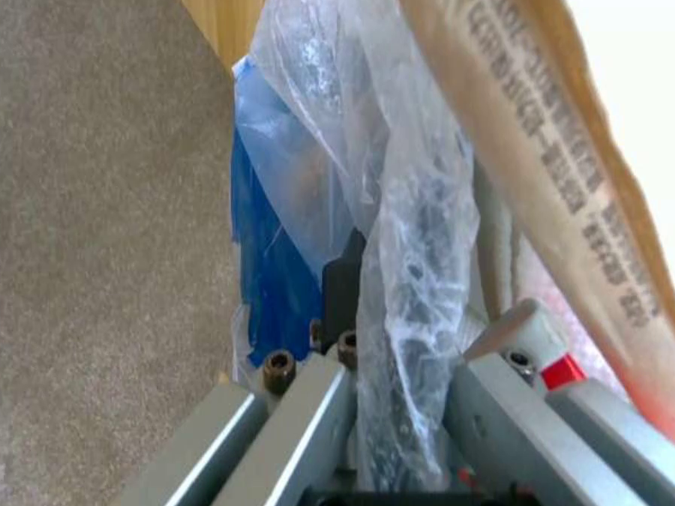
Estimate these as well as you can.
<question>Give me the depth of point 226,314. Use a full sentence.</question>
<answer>The distance from the camera to point 226,314 is 45.0 cm.</answer>
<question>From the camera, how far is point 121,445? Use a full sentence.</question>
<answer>The distance from the camera to point 121,445 is 38.8 cm.</answer>
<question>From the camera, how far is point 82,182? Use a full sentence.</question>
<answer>Point 82,182 appears at a camera distance of 44.9 cm.</answer>
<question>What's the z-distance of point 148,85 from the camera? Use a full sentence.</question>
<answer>Along the camera's viewing axis, point 148,85 is 50.0 cm out.</answer>
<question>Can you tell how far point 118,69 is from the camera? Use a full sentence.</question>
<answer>From where the picture was taken, point 118,69 is about 49.7 cm away.</answer>
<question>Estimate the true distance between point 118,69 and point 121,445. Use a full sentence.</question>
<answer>The distance of point 118,69 from point 121,445 is about 36.8 cm.</answer>
